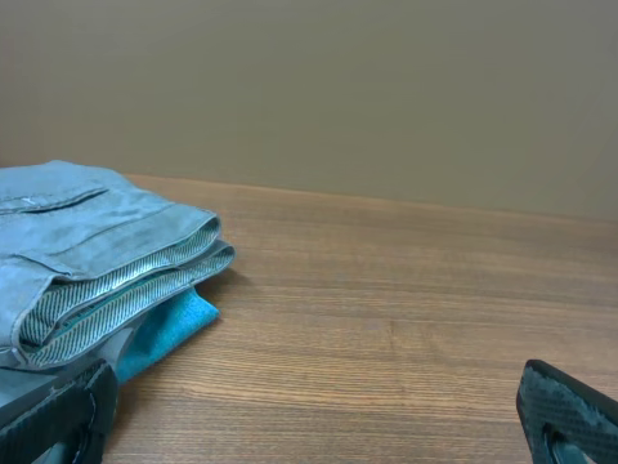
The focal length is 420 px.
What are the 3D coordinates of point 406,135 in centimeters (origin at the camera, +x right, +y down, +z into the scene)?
(13.5, -13.3, 57.8)

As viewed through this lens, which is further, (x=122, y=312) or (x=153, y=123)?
(x=153, y=123)

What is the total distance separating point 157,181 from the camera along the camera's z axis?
0.599 metres

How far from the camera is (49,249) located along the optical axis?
279mm

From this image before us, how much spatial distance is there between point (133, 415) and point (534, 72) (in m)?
0.582

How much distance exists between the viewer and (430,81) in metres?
0.541

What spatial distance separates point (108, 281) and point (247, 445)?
13.8 cm

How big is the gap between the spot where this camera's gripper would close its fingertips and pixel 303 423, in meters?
0.212

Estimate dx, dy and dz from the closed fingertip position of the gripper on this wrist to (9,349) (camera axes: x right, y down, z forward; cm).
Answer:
(-15.1, 2.5, 11.6)

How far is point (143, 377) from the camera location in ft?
0.998

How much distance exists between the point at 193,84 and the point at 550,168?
51.6 cm

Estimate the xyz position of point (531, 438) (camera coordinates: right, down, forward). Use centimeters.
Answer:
(4.9, 4.5, 8.9)

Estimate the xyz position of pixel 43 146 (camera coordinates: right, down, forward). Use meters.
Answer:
(-0.378, -0.122, 0.601)

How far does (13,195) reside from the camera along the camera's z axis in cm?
33.5

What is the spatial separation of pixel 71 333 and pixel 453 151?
51.6cm

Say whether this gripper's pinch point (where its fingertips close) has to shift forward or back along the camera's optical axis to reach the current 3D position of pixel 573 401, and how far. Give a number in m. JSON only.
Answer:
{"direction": "back", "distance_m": 0.021}

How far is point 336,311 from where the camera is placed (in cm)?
38.9

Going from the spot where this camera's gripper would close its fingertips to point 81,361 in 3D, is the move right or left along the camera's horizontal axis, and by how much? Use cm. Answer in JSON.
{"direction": "left", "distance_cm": 13.6}

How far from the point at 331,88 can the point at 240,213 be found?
203 mm

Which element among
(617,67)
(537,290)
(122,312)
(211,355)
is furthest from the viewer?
(617,67)

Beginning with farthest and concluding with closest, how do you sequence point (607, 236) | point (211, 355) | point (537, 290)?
1. point (607, 236)
2. point (537, 290)
3. point (211, 355)

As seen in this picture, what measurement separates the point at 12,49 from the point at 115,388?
0.610 metres

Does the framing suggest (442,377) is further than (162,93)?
No

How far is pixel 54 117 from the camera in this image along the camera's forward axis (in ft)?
1.901

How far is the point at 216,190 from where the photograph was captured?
591mm

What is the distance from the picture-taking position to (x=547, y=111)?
21.84 inches

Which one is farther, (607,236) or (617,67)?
(607,236)
